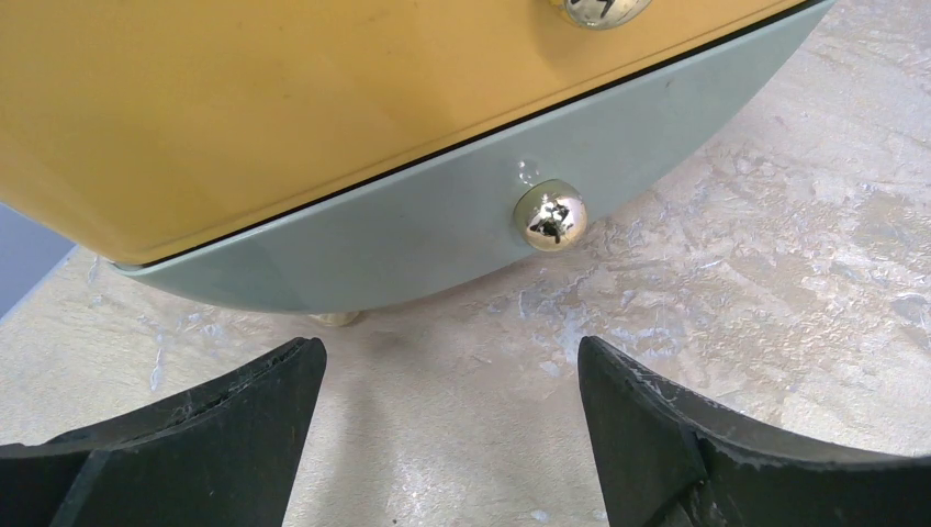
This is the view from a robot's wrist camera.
(1) left or right of the jaws: the shiny knob near (550, 214)
A: left
B: right
Solution: B
(2) please estimate depth for the shiny knob near (550, 214)
A: 3.4 in
B: 5.7 in
Solution: B
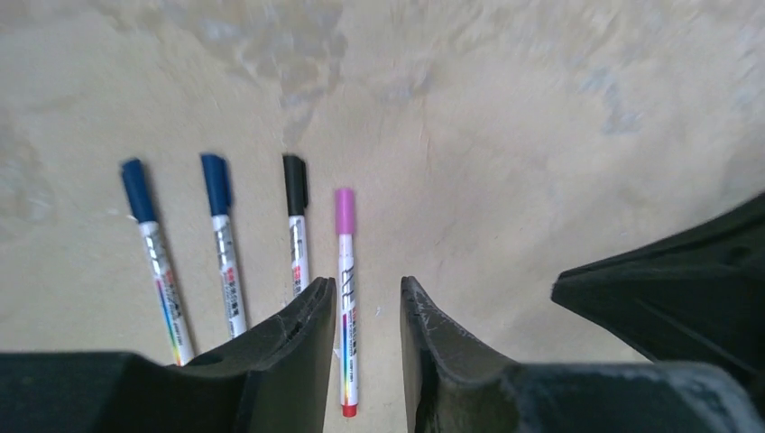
(3) left or right of the jaws: the pink-capped pen near (346, 312)
A: right
B: left
Solution: B
(4) please estimate depth for the pink-capped pen near (346, 312)
A: 10.0 in
B: 17.7 in
C: 31.2 in
Solution: A
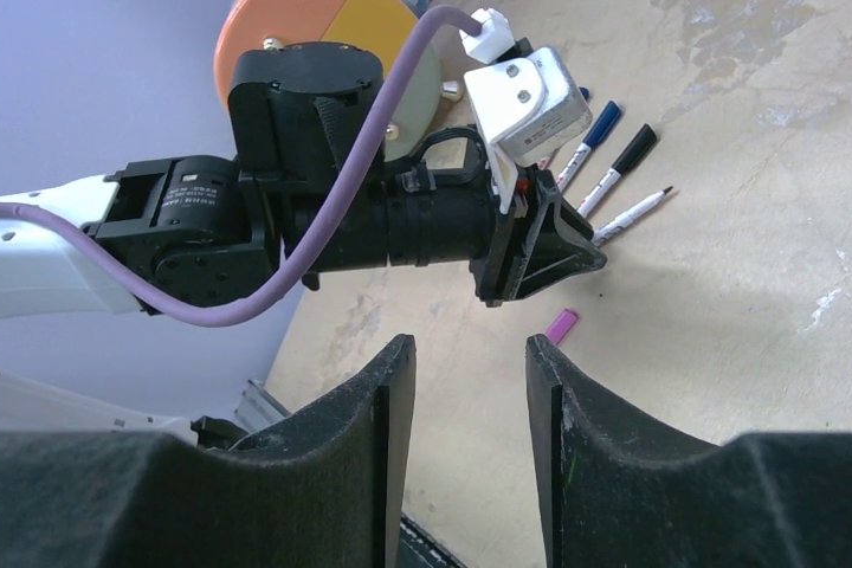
(5) left or right of the jaws: the small pink plastic cap near (562, 326)
A: right
B: left
Solution: A
(6) please estimate depth for the small pink plastic cap near (562, 326)
A: 6.9 in
B: 15.1 in
C: 10.2 in
D: 22.4 in
Solution: B
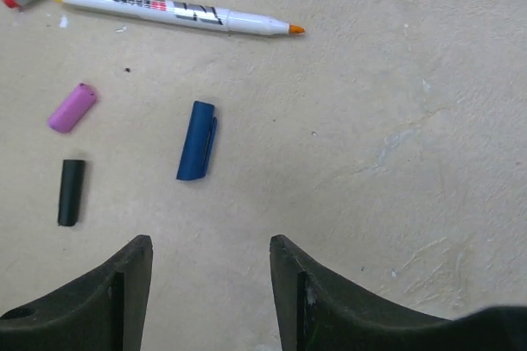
(7) left or right of the jaws: the stubby pink cap near (72, 108)
A: right
B: left
Solution: B
(8) please estimate depth for the stubby pink cap near (72, 108)
A: 8.1 in
B: 12.9 in
C: 20.5 in
Solution: A
